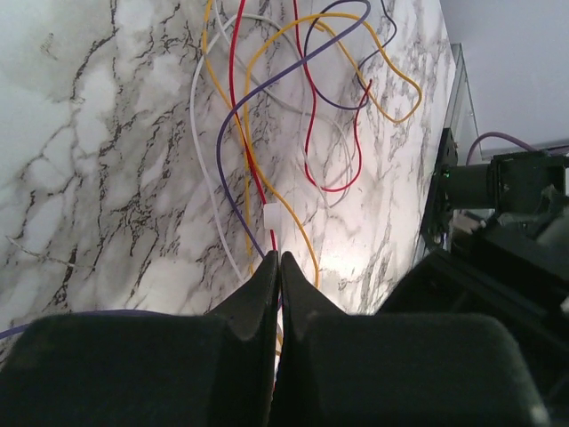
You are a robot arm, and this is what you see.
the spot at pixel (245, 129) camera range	20 cm
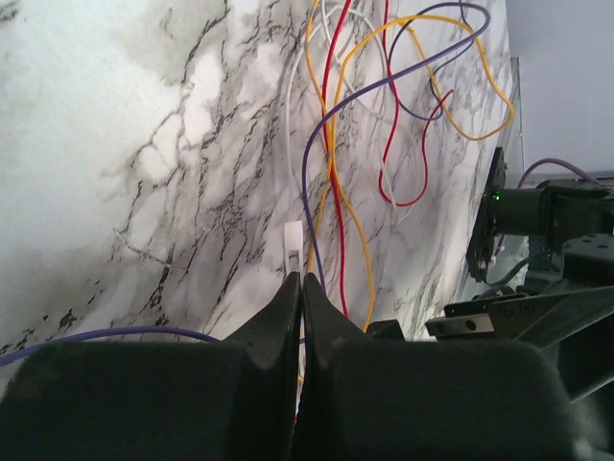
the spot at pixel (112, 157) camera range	11 cm
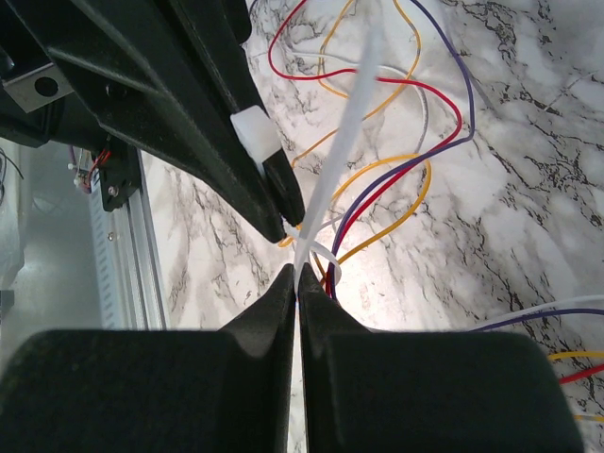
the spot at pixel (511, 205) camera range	17 cm
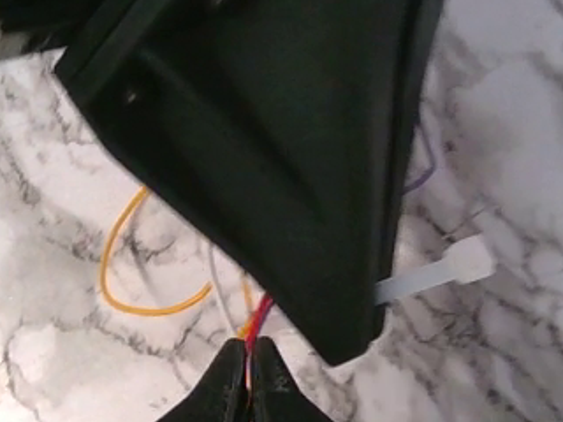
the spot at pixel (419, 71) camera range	14 cm
